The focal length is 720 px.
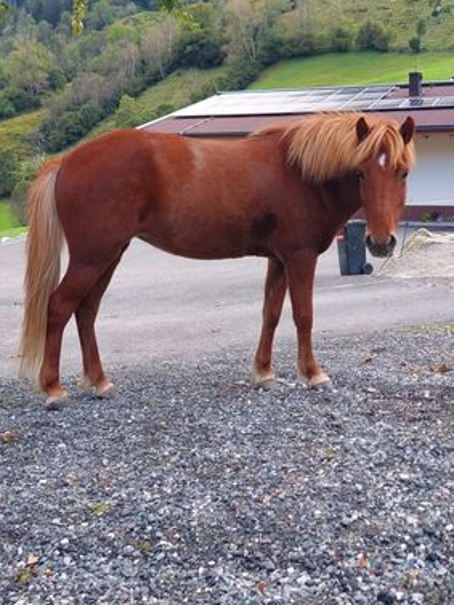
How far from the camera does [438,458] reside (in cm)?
436

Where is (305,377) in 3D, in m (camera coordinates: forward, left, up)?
(6.11, -0.66, -0.62)

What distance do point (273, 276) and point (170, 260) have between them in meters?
18.9

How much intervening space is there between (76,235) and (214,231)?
1060 mm

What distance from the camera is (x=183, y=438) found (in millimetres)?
4984

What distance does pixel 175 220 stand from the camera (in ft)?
18.6

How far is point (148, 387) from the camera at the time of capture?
6664mm

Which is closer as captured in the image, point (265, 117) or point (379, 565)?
point (379, 565)

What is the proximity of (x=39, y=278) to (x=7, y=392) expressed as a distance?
5.32 feet

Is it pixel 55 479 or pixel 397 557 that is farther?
pixel 55 479

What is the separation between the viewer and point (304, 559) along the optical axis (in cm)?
343

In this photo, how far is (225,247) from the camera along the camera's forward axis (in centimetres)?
589

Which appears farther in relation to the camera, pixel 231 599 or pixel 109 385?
pixel 109 385

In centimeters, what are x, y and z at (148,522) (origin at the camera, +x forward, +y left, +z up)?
(387, 40, -111)

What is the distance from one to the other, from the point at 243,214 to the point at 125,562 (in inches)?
116

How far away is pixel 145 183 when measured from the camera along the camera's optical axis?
219 inches

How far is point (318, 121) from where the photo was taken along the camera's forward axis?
5.66 metres

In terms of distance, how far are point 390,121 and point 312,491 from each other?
2.76m

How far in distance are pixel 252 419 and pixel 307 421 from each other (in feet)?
1.30

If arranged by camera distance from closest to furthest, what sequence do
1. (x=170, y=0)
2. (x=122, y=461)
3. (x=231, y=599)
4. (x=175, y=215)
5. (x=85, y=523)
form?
(x=231, y=599), (x=85, y=523), (x=122, y=461), (x=175, y=215), (x=170, y=0)

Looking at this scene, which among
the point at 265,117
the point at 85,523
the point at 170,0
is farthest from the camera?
the point at 265,117

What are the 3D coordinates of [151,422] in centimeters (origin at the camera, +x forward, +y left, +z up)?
(540, 54, -86)

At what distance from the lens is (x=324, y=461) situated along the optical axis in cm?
443
